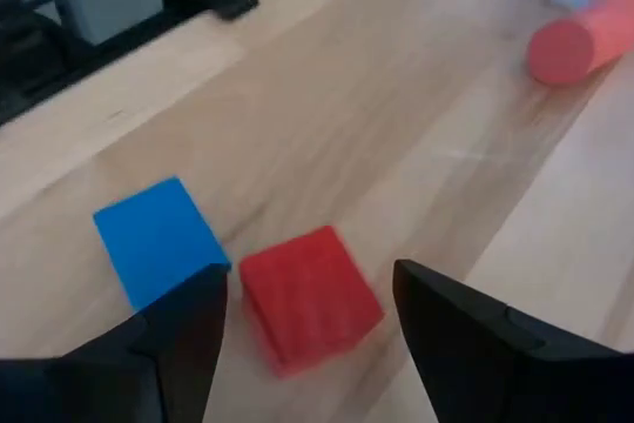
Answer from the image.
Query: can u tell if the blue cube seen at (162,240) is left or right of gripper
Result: The blue cube seen at (162,240)? left.
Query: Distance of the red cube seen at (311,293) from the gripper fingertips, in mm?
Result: Around 11 mm to the red cube seen at (311,293).
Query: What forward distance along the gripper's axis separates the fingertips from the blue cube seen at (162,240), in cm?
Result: The blue cube seen at (162,240) is 0.8 cm ahead.
